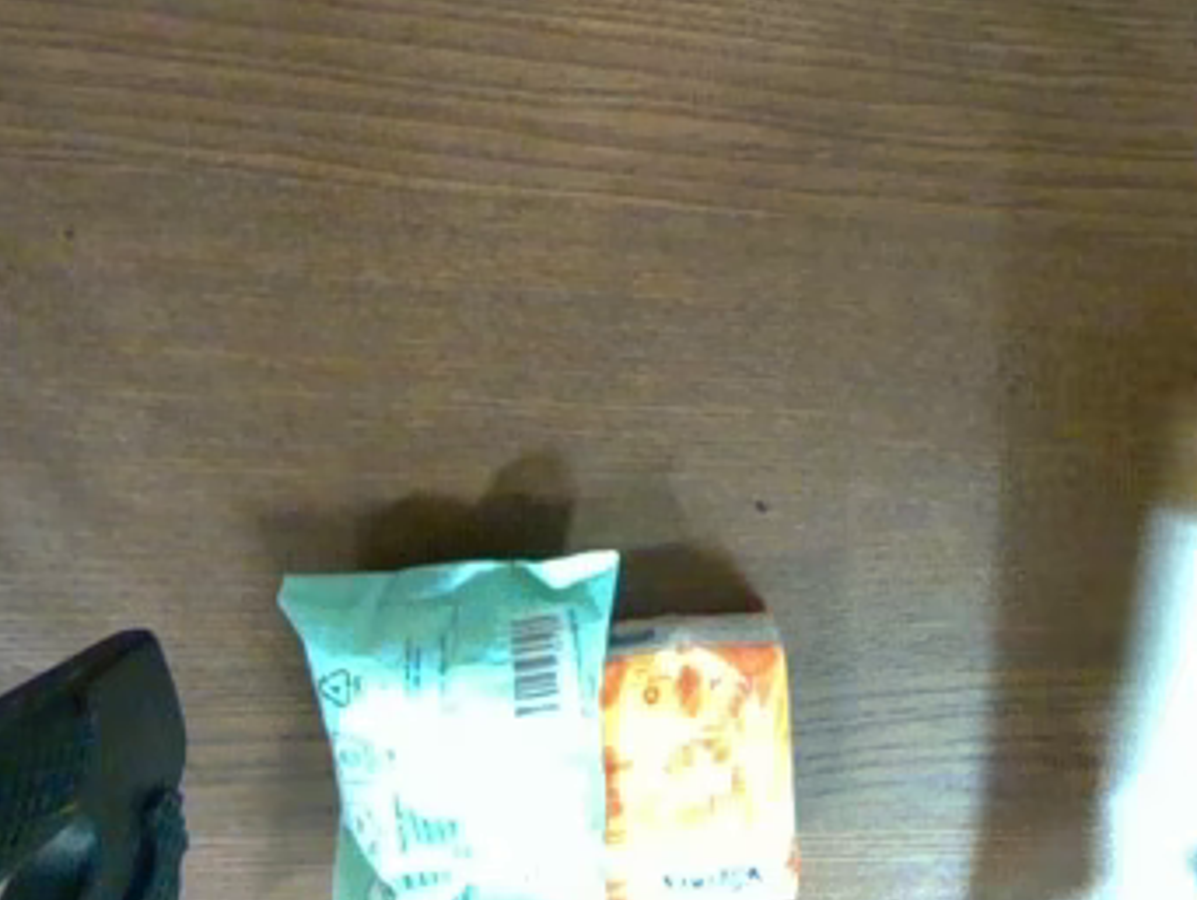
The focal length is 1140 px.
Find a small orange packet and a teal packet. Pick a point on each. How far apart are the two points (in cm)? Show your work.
Small orange packet: at (701, 842), depth ≈ 29.3 cm
Teal packet: at (453, 649), depth ≈ 27.2 cm
Gap across the image ≈ 8.2 cm
Depth gap = 29.3 - 27.2 = 2.1 cm
Total distance = √(gap across the image² + depth gap²) = √(8.2² + 2.1²) = 8.5 cm
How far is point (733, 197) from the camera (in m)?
0.30
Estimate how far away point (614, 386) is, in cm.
30.0
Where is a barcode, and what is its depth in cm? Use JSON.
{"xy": [540, 628], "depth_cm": 27.7}
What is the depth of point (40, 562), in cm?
28.6
